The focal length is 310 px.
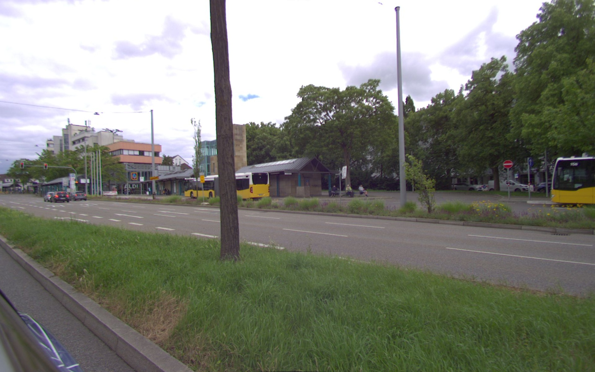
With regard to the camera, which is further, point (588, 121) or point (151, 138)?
point (151, 138)

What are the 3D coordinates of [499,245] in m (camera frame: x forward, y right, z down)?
(8.25, 5.52, 1.57)

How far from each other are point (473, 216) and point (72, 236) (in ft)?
47.4

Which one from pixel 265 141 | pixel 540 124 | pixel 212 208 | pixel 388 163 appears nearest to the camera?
pixel 540 124

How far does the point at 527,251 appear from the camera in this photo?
7415mm

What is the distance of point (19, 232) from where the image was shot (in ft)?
29.4

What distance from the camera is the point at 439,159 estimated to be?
45.0 meters

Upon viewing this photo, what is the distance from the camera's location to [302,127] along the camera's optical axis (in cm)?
3237

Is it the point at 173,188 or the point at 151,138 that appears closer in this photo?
the point at 151,138

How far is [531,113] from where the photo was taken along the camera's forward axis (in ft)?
77.7

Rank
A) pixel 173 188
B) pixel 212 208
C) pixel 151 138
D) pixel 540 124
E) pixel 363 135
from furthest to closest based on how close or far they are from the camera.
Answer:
pixel 173 188, pixel 151 138, pixel 363 135, pixel 212 208, pixel 540 124

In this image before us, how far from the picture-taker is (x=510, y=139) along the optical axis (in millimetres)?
31485

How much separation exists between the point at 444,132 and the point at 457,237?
1585 inches

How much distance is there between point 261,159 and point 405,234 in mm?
65038

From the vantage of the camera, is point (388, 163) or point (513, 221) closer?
point (513, 221)

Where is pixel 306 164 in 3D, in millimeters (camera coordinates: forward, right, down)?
(37495, 1706, -2376)

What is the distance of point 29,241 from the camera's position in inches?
303

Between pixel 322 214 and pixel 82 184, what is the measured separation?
7121cm

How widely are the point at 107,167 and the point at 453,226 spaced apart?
277 ft

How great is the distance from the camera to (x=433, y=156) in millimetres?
45291

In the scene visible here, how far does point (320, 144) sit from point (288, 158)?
32682 mm

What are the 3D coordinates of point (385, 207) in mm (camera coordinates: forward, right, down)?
(16961, 5081, 1215)

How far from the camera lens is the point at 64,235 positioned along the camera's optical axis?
307 inches
